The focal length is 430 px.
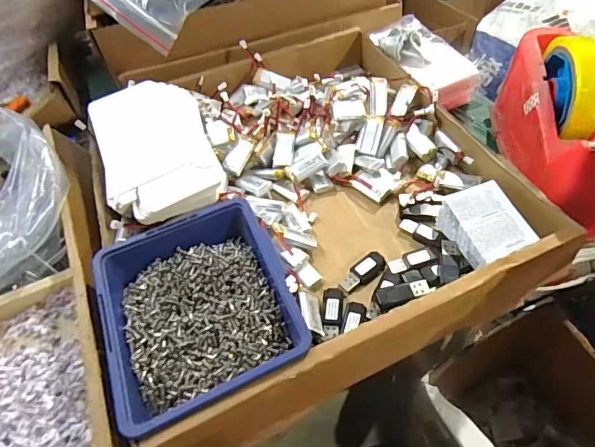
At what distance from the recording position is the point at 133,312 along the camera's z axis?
1.085ft

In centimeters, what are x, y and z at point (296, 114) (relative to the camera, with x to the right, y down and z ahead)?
(0.0, -12.2, 47.5)

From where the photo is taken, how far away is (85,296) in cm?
33.9

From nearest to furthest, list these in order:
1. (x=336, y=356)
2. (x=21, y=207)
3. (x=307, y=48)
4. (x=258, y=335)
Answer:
(x=336, y=356)
(x=258, y=335)
(x=21, y=207)
(x=307, y=48)

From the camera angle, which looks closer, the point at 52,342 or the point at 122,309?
the point at 122,309

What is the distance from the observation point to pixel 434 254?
14.38 inches

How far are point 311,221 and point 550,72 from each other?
272 millimetres

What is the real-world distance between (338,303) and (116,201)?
0.664 ft

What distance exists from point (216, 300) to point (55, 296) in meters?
0.145

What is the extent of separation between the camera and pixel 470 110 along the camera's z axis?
503 millimetres

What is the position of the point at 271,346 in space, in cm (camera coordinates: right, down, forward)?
(-1.7, 8.3, 31.1)

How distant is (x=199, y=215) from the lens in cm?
36.0

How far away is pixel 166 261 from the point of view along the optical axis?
35.6 centimetres

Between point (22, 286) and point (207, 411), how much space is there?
0.722 ft

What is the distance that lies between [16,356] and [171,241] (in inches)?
5.60

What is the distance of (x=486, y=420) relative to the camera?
0.885 meters

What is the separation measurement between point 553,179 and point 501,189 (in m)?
0.041

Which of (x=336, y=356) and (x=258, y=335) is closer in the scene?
(x=336, y=356)

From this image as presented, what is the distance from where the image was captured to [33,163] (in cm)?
37.7

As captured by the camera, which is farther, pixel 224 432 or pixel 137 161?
pixel 137 161

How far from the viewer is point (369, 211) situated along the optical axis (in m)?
0.421

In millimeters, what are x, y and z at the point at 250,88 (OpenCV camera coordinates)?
(-54, -161, 505)

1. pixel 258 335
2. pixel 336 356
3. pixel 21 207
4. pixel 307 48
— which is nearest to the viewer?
pixel 336 356
